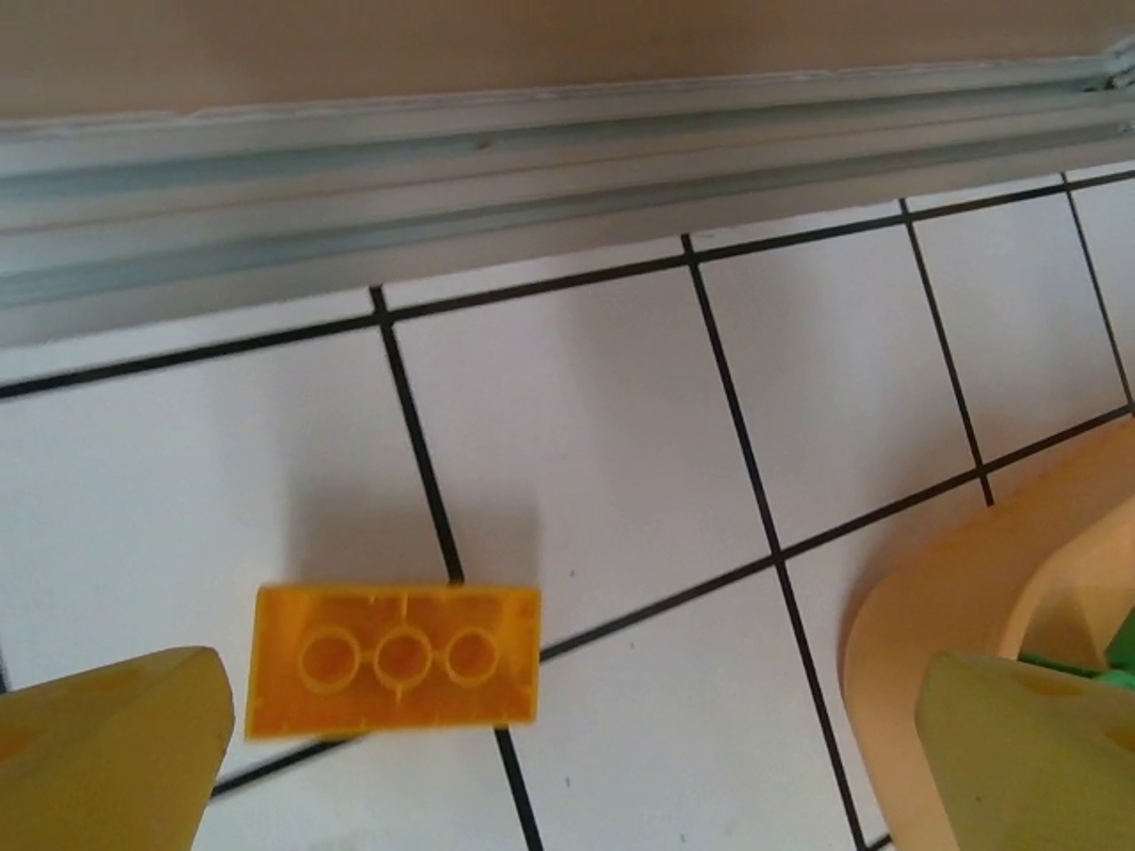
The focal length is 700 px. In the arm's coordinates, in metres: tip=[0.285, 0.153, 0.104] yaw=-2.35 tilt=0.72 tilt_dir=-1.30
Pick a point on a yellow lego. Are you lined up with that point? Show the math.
Yellow lego: at (352, 660)
Going straight down, the gripper lands at: (439, 620)
Error right in the picture ≈ -0.019 m
Error up in the picture ≈ -0.008 m
Picture right, in the arm's axes = (cos(yaw), sin(yaw)) = (cos(-2.35), sin(-2.35)) = (-0.703, -0.711)
Picture up, in the arm's axes = (-sin(yaw), cos(yaw)) = (0.711, -0.703)
Move = error right · picture right + error up · picture up = -0.019 · (-0.703, -0.711) + (-0.008) · (0.711, -0.703) = (0.008, 0.019) m
New position = tip + move = (0.285, 0.153) + (0.008, 0.019) = (0.293, 0.172) m
Length of the move = √(0.008² + 0.019²) = 0.021 m
Lined up (within 0.02 m)? 0.021 ≥ 0.02, so no
